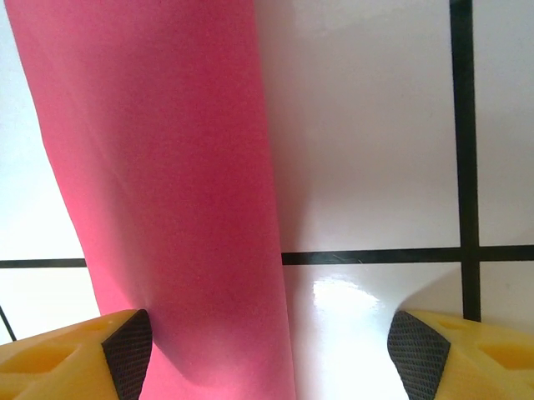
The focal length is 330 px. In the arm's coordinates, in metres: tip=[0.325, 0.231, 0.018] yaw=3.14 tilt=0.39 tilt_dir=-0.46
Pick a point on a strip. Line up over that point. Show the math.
Strip: at (168, 184)
Spot straight below the gripper: (278, 317)
Error right in the image ≈ -0.030 m
Error up in the image ≈ 0.040 m
Image right, in the arm's axes = (cos(yaw), sin(yaw)) = (cos(3.14), sin(3.14)) = (-1.000, 0.002)
Image up, in the arm's axes = (-sin(yaw), cos(yaw)) = (-0.002, -1.000)
Move = error right × image right + error up × image up = -0.030 × (-1.000, 0.002) + 0.040 × (-0.002, -1.000) = (0.030, -0.040) m
New position = tip + move = (0.325, 0.231) + (0.030, -0.040) = (0.355, 0.191) m
Distance to move = √(0.030² + (-0.040)²) = 0.050 m
Already lined up (within 0.02 m)? 0.050 ≥ 0.02, so no
